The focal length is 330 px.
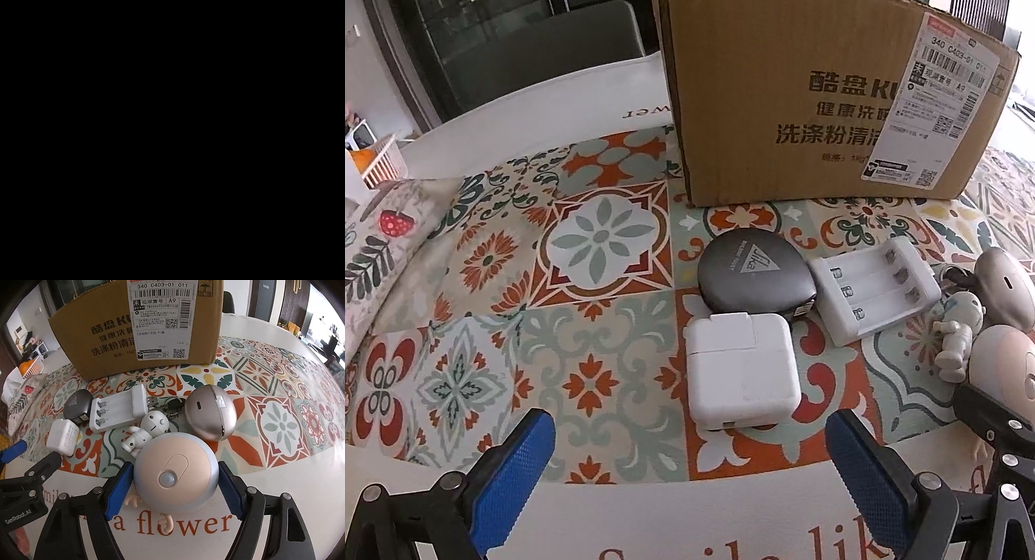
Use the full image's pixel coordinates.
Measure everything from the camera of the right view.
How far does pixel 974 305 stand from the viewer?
0.434ft

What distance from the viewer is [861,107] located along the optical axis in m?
0.158

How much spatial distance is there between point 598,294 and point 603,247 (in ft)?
0.121

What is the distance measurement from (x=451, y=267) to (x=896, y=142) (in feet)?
1.127

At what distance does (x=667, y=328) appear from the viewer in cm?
17.3

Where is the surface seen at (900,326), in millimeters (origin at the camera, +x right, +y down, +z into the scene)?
(120, 23, 160)

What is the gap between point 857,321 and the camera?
155mm

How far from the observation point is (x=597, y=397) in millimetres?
153

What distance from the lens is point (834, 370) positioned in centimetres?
15.0

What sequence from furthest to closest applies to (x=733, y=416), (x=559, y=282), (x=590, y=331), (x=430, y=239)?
(x=430, y=239) → (x=559, y=282) → (x=590, y=331) → (x=733, y=416)

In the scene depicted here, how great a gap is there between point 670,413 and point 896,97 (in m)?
0.221

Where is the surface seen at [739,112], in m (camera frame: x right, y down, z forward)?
(0.026, -0.091, 0.162)

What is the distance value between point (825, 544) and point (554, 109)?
0.503 m

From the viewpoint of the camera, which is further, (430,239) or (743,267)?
(430,239)

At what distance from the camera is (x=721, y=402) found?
0.119m

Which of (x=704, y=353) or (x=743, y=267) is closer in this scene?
(x=704, y=353)

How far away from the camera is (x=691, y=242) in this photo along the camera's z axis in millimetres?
206
